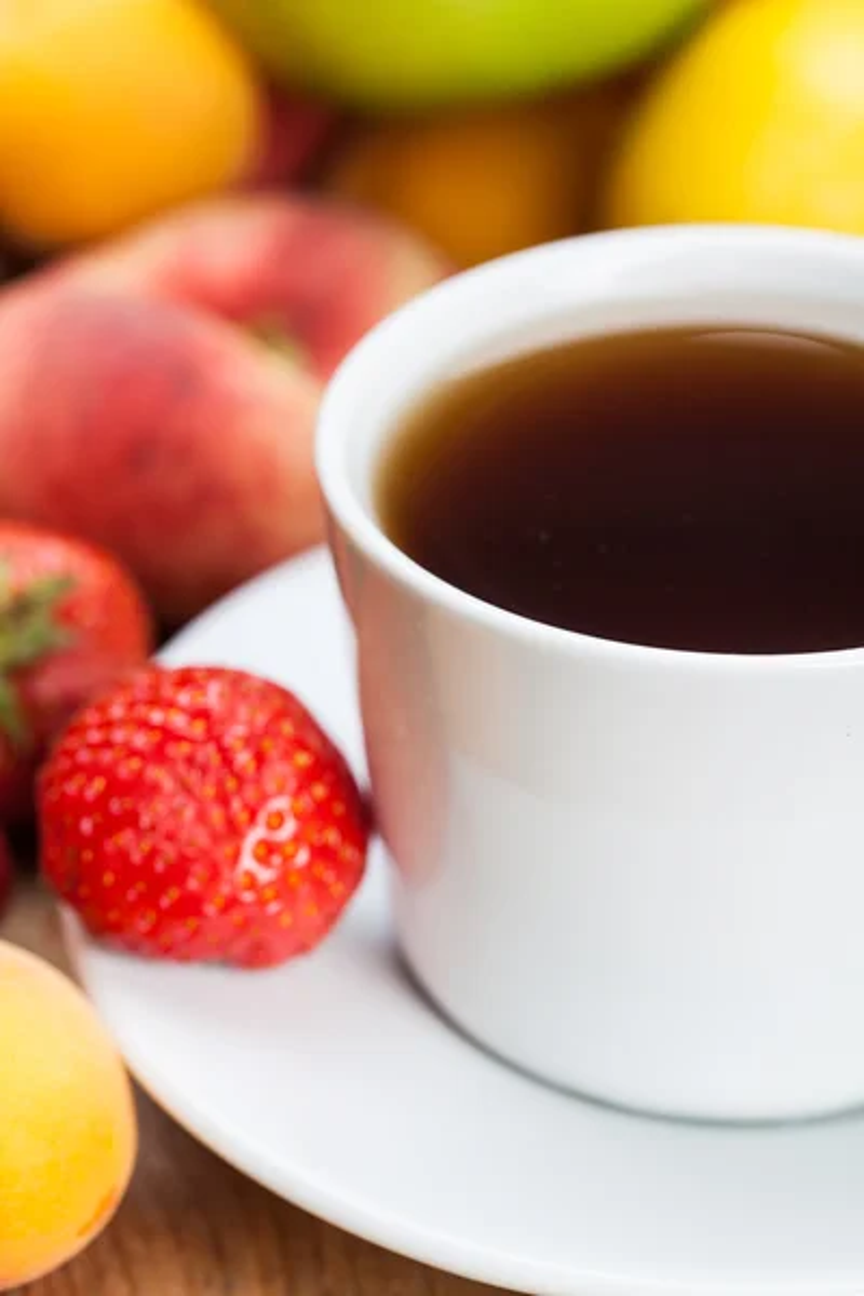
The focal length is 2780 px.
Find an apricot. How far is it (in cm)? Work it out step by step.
Position in the image: (487, 171)
Opposite edges: (333, 191), (603, 156)
Apparent size = √((603 - 333)² + (191 - 156)²) = 272 px
Actual size ≈ 4.4 cm
Depth = focal length · actual size / apparent size = 2780 · 4.4 / 272 = 45.0 cm
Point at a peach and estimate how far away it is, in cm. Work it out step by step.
Position in the image: (275, 268)
Opposite edges: (72, 260), (439, 277)
Apparent size = √((439 - 72)² + (277 - 260)²) = 367 px
Actual size ≈ 6.0 cm
Depth = focal length · actual size / apparent size = 2780 · 6.0 / 367 = 45.4 cm
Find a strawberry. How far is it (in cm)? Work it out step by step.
Position in the image: (204, 819)
Opposite edges: (48, 763), (359, 875)
Apparent size = √((359 - 48)² + (875 - 763)²) = 331 px
Actual size ≈ 4.1 cm
Depth = focal length · actual size / apparent size = 2780 · 4.1 / 331 = 34.4 cm
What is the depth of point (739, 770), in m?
0.31
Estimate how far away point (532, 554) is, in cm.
33.6
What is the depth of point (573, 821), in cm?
31.6
